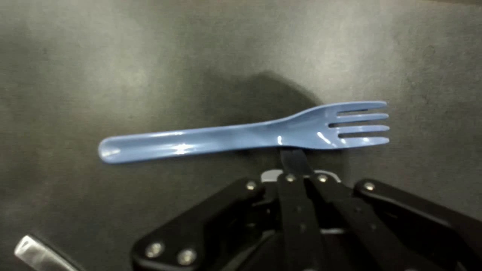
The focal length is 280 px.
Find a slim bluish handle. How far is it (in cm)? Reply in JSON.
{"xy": [122, 149], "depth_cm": 18.1}
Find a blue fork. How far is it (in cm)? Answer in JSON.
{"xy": [303, 130], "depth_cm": 16.6}
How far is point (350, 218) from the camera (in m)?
0.092
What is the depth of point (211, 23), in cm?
17.0
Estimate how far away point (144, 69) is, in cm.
17.7
